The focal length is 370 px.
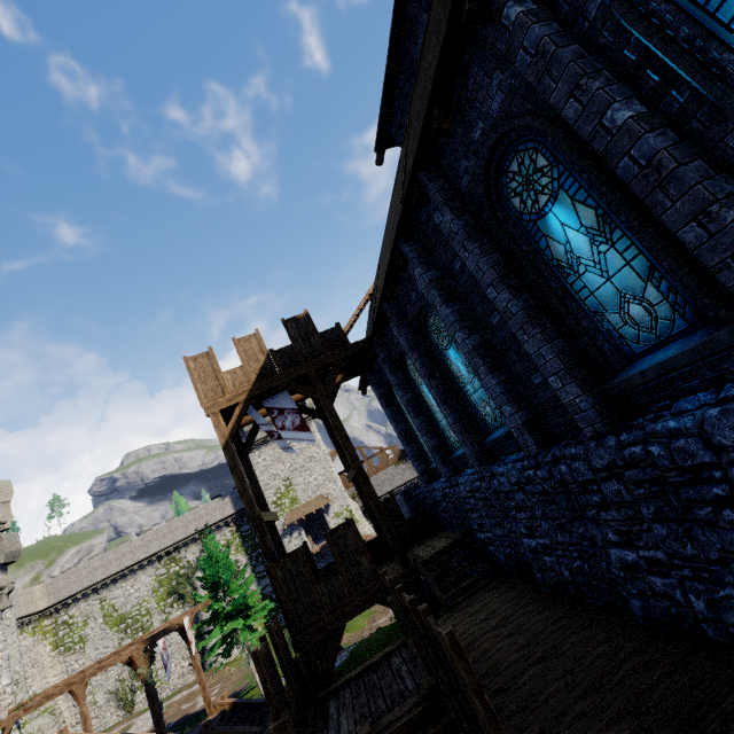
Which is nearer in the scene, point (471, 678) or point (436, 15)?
point (471, 678)

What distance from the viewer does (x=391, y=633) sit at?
15.9m

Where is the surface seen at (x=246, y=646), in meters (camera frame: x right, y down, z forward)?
(-8.22, 18.98, 24.94)

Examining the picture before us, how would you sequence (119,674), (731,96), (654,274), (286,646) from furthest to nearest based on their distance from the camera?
1. (119,674)
2. (286,646)
3. (654,274)
4. (731,96)

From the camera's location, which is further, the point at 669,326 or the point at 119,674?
the point at 119,674

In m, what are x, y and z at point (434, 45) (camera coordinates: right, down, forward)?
(1.21, -5.80, 6.61)

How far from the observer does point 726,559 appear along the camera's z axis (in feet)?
14.5

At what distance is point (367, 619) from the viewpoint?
30531 mm

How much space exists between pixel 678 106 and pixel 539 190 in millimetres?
1985

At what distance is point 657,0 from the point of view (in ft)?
11.6

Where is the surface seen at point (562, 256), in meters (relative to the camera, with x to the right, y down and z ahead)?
(3.05, -1.73, 5.73)

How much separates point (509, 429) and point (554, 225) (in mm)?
4789

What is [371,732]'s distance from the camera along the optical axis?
21.8 feet

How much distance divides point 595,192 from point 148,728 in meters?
46.3

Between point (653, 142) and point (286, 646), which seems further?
point (286, 646)

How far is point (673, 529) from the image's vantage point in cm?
499

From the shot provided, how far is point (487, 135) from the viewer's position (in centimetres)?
600

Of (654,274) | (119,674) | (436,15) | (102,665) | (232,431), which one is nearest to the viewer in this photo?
(654,274)

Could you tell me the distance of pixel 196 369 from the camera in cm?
1385

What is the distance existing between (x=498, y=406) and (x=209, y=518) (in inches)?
1815

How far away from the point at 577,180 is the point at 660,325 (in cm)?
223

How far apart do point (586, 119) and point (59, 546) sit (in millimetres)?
105850

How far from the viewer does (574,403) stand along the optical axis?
238 inches
